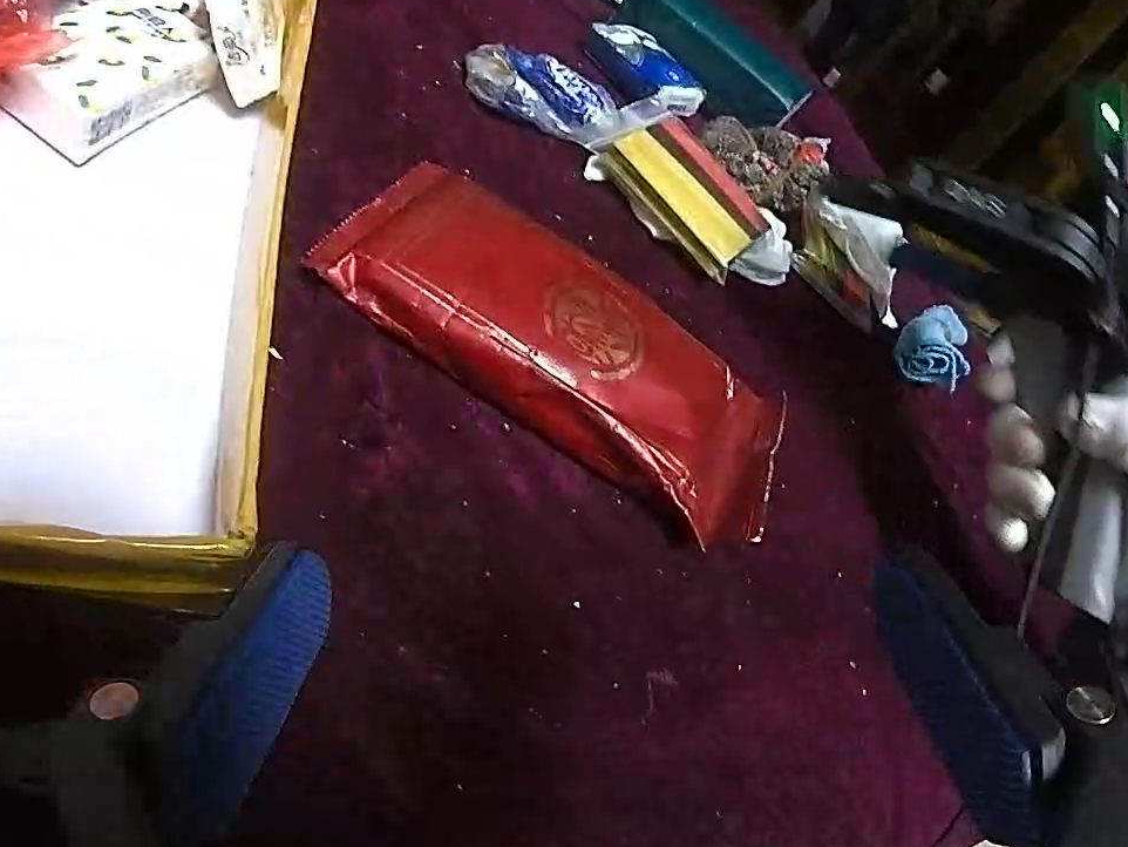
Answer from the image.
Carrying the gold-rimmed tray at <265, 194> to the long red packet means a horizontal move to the right in the frame.
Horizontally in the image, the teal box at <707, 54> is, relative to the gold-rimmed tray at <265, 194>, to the right.
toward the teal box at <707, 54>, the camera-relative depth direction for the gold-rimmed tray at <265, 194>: farther
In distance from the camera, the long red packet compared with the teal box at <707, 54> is closer.
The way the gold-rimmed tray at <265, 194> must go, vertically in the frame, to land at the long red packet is down.
